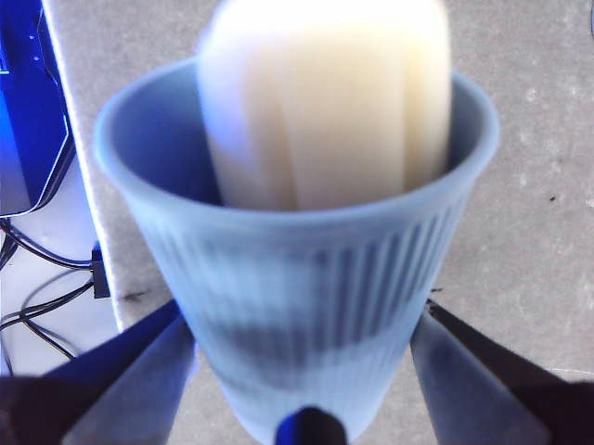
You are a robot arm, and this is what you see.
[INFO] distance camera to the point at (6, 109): 64 cm
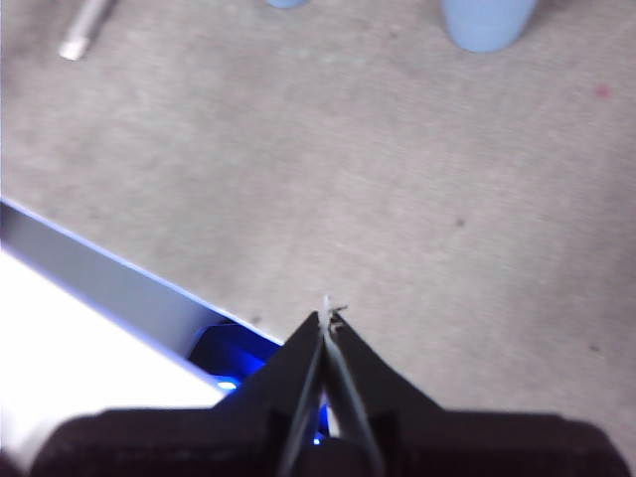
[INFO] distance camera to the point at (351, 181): 34 cm
